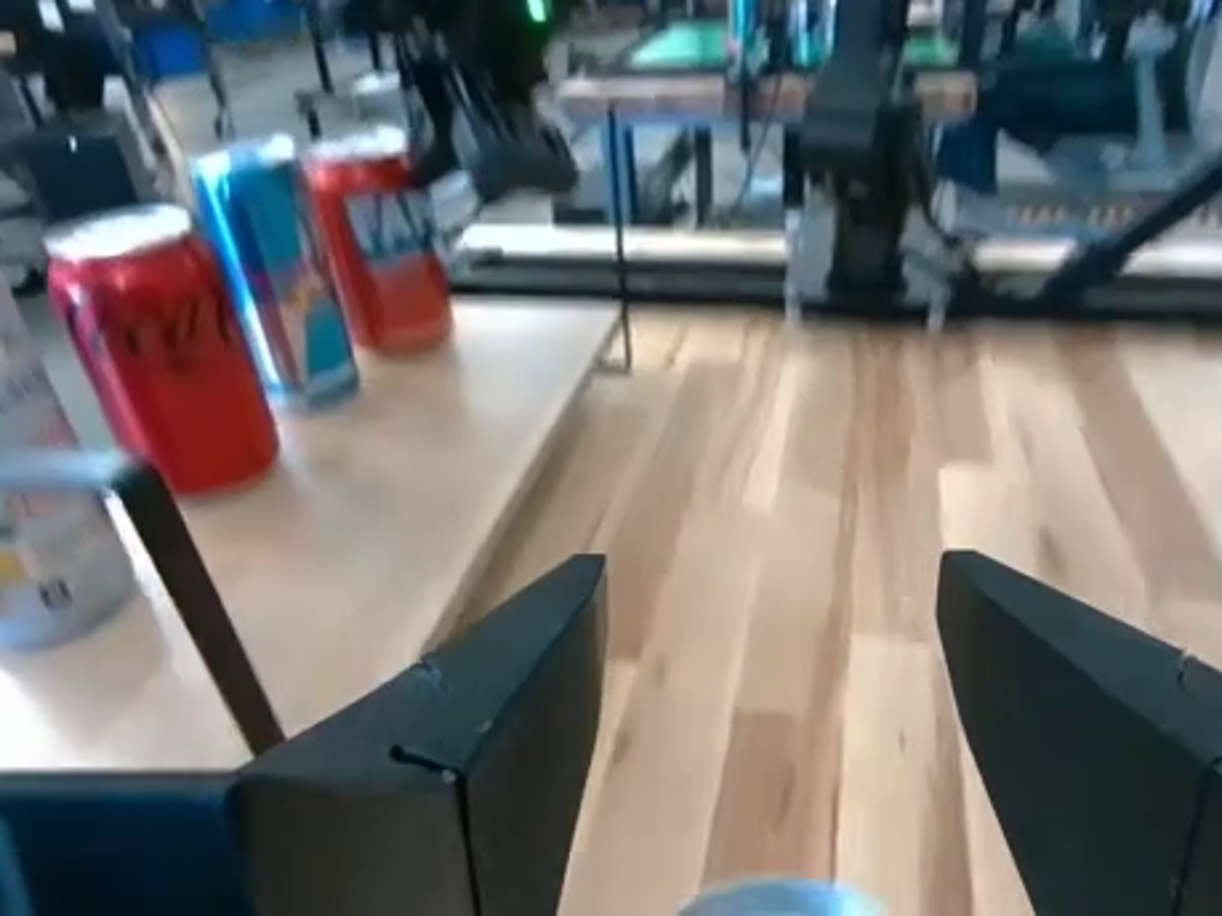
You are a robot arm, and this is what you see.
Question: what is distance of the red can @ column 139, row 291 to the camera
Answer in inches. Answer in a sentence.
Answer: The red can @ column 139, row 291 sits 13.6 in from the camera.

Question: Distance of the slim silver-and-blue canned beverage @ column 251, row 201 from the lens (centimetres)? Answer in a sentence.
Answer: The z-distance from the camera to the slim silver-and-blue canned beverage @ column 251, row 201 is 41.6 cm.

